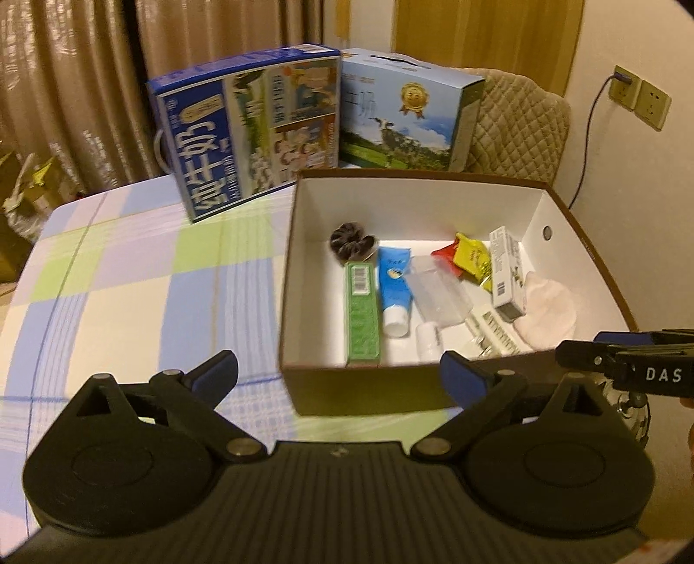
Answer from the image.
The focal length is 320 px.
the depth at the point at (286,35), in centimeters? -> 103.4 cm
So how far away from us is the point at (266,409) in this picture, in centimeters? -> 29.8 cm
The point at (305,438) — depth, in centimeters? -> 28.0 cm
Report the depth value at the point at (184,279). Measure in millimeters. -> 404 mm
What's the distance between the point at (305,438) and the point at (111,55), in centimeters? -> 154.2 cm
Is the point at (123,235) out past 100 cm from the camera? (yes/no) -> no
